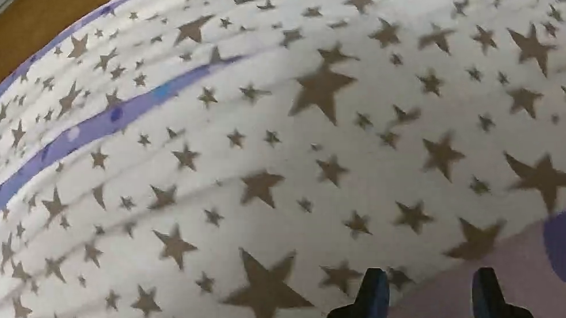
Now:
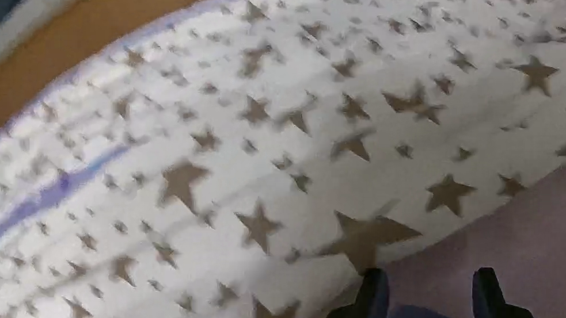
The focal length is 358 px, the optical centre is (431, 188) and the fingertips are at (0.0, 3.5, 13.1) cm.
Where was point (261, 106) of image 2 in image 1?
[392, 32]
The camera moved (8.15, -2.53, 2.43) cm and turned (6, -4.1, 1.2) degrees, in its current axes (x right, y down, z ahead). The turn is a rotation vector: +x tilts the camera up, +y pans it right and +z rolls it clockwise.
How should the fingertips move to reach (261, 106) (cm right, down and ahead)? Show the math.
In image 1: (392, 32)
Lens distortion: too large to triangulate
Depth: about 17.4 cm
Right of the camera: about -9.2 cm
Down from the camera: about -4.4 cm
Offset = (right, down, depth) - fingertips = (-9.2, -4.4, 17.4) - (0.0, 3.5, 13.1) = (-9.2, -7.9, 4.3) cm
Between the fingers? no
